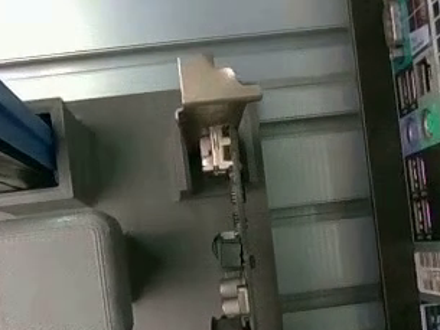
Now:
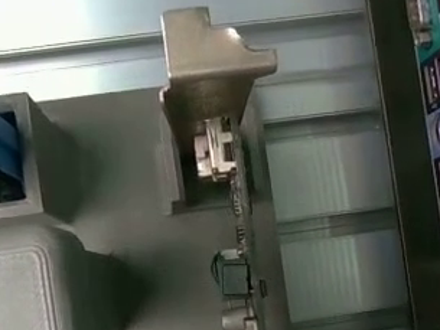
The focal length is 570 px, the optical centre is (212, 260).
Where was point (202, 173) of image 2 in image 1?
[206, 168]
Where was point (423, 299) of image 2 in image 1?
[392, 276]
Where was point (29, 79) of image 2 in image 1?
[57, 81]
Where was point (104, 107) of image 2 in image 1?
[122, 106]
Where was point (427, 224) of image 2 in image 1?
[397, 212]
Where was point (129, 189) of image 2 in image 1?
[142, 178]
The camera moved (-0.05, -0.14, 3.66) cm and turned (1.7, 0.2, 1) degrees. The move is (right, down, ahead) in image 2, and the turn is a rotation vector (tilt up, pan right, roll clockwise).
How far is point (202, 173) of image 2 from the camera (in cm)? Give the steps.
Same point in image 1: (206, 168)
Lens distortion: small
Corrected for the turn = (206, 168) rotated by (-1.7, -0.2, -1) degrees = (203, 185)
Disparity in y = 185 - 173 = 12 px
Pixels from centre = 185 - 260 = -75 px
Depth = (focal length * move down - pixels from centre * move ahead) / disparity = (570 * (-0.14) - (-75) * 3.66) / 12 = (-79.8 - (-274.5)) / 12 = 194.7 / 12 = 16.2 cm
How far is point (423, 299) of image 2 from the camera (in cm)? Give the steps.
Same point in image 1: (392, 276)
Lens distortion: small
Corrected for the turn = (392, 276) rotated by (-1.7, -0.2, -1) degrees = (390, 290)
Disparity in x = 390 - 423 = -33 px
Pixels from centre = 390 - 212 = 178 px
Depth = (focal length * move right - pixels from centre * move ahead) / disparity = (570 * (-0.05) - 178 * 3.66) / (-33) = (-28.5 - 651.48) / (-33) = -679.98 / (-33) = 20.6 cm
